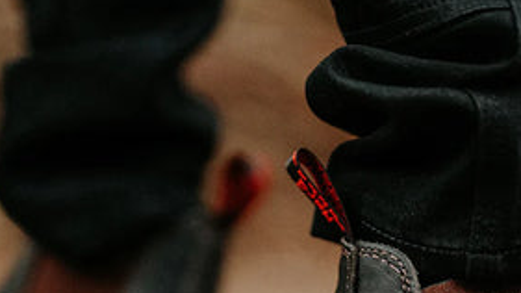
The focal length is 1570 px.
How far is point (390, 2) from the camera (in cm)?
58.5
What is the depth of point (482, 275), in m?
0.597
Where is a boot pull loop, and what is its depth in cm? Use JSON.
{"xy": [319, 195], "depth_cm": 60.9}
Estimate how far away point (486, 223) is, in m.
0.590
